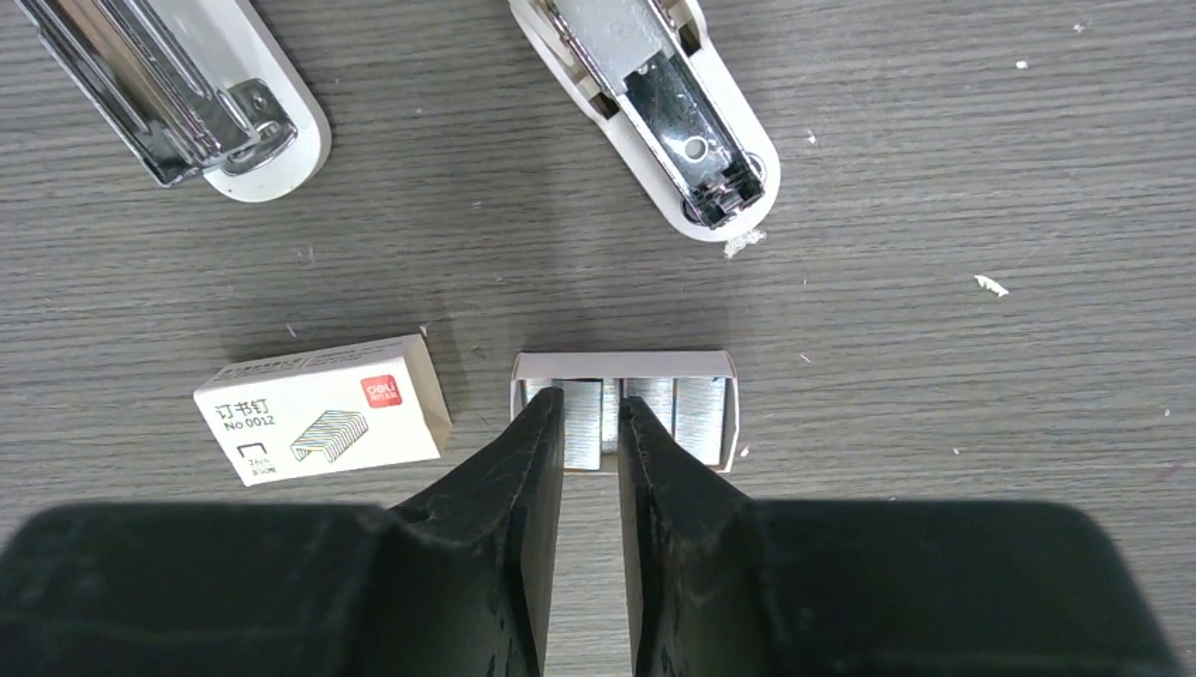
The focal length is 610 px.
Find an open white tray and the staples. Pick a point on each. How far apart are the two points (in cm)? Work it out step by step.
Open white tray: pixel (622, 363), depth ≈ 15.4 cm
Staples: pixel (698, 419), depth ≈ 15.3 cm
Gap in the image plane ≈ 2.4 cm
Depth gap = 15.4 - 15.3 = 0.1 cm
Total distance = √(gap in the image plane² + depth gap²) = √(2.4² + 0.1²) = 2.4 cm
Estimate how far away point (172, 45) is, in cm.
10.9
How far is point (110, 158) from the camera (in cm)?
13.8
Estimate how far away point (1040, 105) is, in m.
0.132
